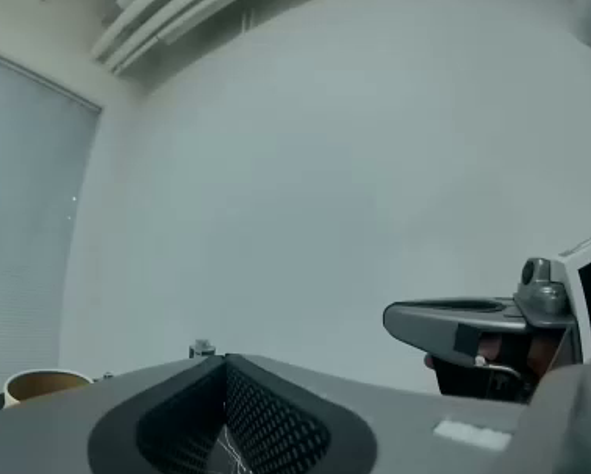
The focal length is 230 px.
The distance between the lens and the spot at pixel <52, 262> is 36.4 in.
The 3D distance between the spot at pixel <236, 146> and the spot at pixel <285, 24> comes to 33.1 in.
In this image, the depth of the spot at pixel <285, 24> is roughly 43.3 in.
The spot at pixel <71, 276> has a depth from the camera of 39.9 in.
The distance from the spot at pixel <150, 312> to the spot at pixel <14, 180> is 45.2 in.
